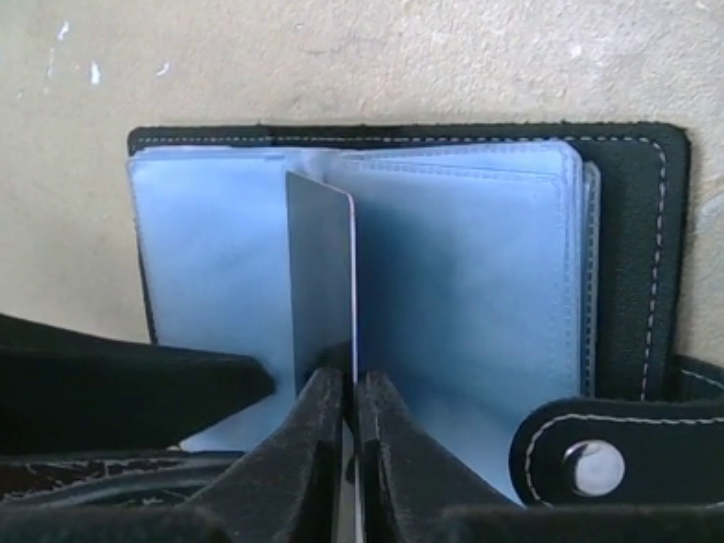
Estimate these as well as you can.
The depth at the spot at (190, 392) is 188 mm.
Measured in 3D, the distance from the spot at (172, 409) to the spot at (190, 392) is 7 mm.
The spot at (354, 113) appears at a camera distance of 171 mm.
